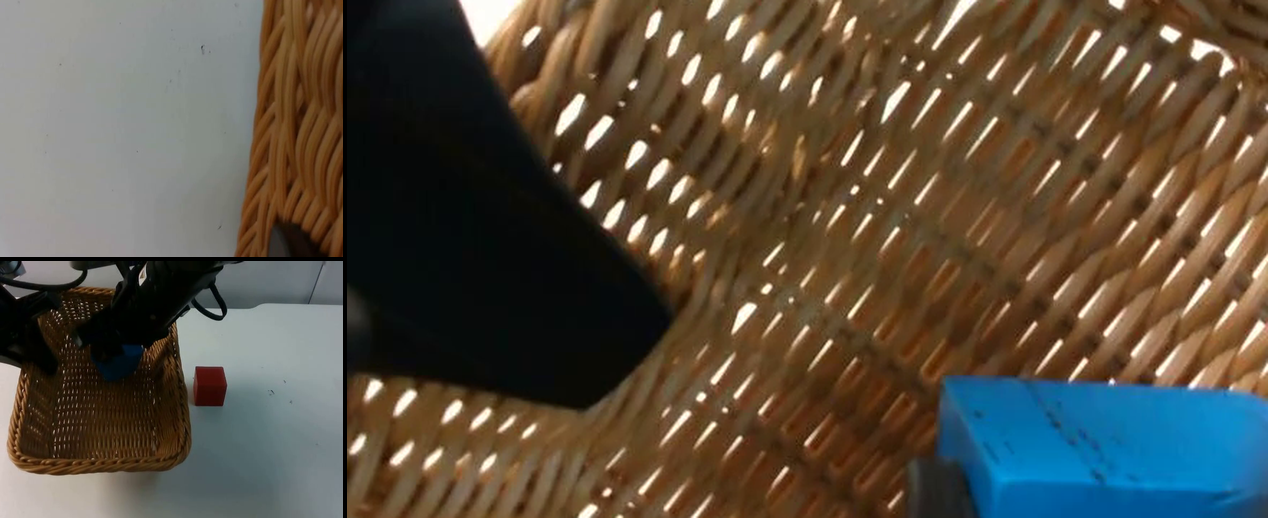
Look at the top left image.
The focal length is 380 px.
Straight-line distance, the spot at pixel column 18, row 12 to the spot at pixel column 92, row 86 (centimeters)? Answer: 4.9 centimeters
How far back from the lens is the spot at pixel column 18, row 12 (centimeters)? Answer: 18.2 centimeters
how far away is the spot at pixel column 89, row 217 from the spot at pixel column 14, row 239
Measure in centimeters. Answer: 4.0 centimeters
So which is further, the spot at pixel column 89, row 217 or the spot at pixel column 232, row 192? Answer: the spot at pixel column 232, row 192
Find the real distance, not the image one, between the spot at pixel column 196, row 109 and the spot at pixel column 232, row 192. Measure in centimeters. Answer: 6.8 centimeters
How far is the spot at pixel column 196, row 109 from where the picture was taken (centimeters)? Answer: 24.0 centimeters
